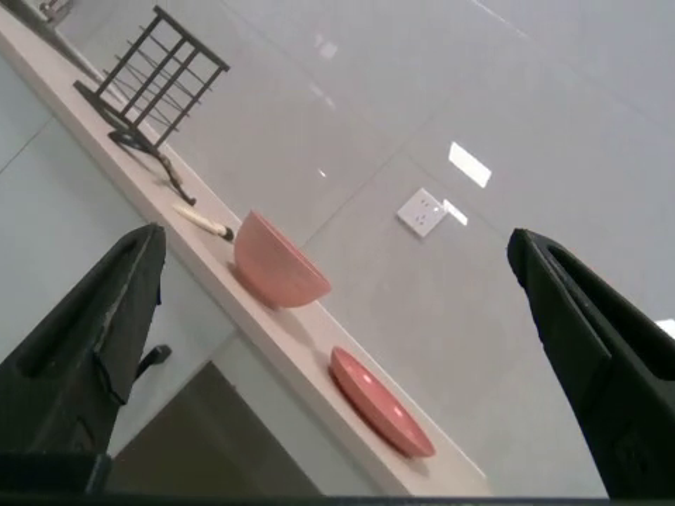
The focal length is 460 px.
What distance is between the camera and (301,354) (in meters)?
0.509

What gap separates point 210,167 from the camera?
118.3 centimetres

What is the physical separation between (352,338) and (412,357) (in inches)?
5.49

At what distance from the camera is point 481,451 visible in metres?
0.968

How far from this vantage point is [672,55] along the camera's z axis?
1021 millimetres

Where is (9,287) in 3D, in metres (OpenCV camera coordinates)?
(-0.417, 0.044, 0.548)

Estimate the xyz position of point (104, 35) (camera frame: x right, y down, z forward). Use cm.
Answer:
(-63.6, -59.4, 119.6)

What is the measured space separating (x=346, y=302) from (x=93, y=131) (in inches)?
25.71

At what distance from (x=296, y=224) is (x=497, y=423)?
624mm

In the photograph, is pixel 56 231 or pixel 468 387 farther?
pixel 468 387

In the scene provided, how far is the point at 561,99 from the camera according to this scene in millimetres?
1050

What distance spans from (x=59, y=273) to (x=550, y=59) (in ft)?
3.567

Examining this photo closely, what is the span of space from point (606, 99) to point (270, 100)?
77.9 centimetres

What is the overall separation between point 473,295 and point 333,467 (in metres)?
0.654

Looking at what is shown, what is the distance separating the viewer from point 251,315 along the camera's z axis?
475 mm

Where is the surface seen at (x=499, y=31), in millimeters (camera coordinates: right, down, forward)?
(381, -524, 1100)

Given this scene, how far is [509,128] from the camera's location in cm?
105.9

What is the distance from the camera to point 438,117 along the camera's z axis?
1091 millimetres

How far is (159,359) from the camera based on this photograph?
1.607ft

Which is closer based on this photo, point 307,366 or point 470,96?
point 307,366

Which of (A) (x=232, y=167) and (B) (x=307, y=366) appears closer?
(B) (x=307, y=366)
